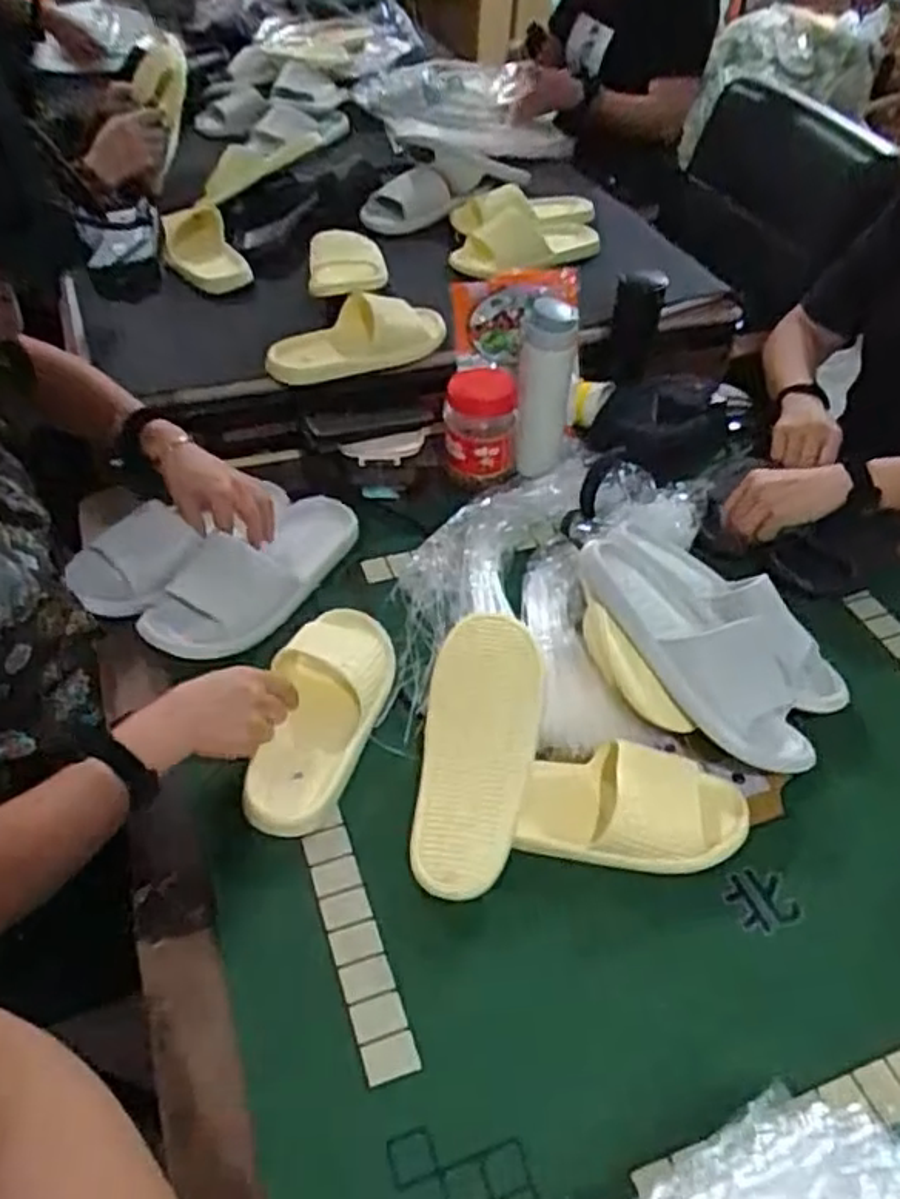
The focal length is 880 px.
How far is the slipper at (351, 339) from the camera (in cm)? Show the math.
Opposite edges: (265, 359), (445, 322)
Actual size parallel to the image plane ~ 24.6 cm
Size in the image = sqrt((445 - 265)**2 + (359 - 322)**2) = 184 px
Distance from the camera = focal length * actual size / size in the image = 880 * 24.6 / 184 = 117.7 cm
